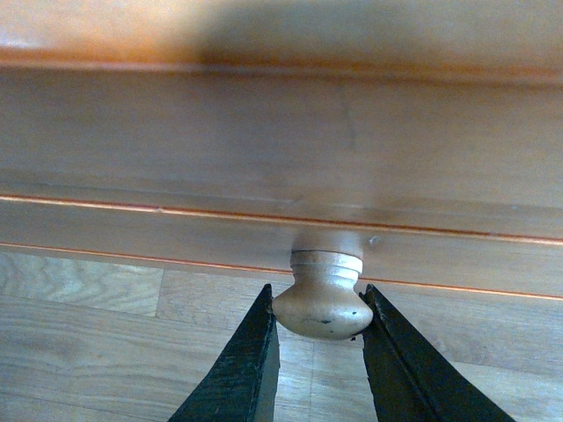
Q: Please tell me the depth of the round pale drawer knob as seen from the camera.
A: That's 7.9 centimetres.
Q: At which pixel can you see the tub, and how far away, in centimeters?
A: I can't tell, because I don't see any tub.
